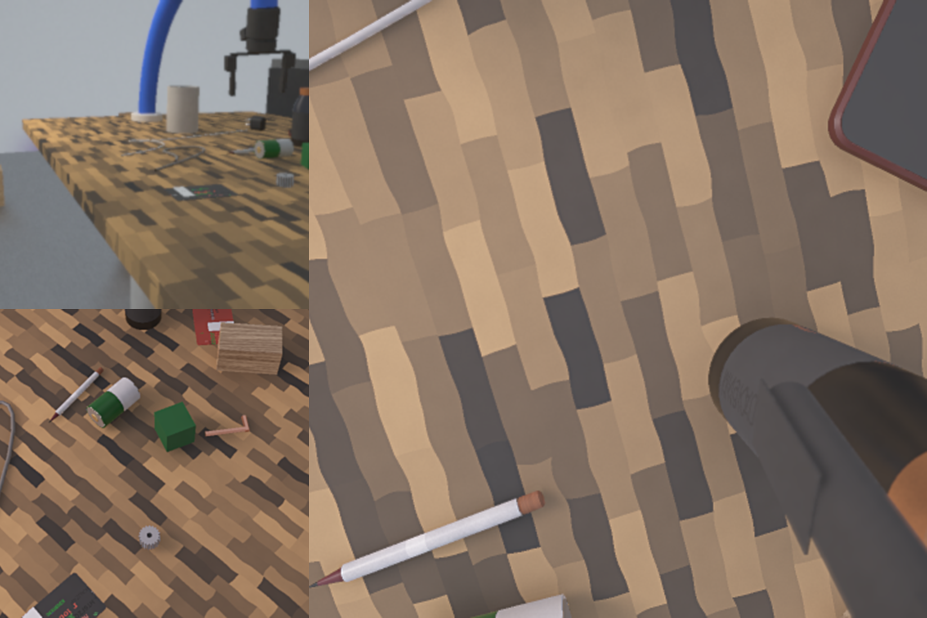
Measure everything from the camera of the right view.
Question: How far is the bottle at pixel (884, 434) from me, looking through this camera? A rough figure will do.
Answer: 13 centimeters

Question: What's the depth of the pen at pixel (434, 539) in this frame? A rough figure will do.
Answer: 22 centimeters

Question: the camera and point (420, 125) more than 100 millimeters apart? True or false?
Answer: True

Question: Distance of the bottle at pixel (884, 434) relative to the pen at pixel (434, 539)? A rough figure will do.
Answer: 18 centimeters

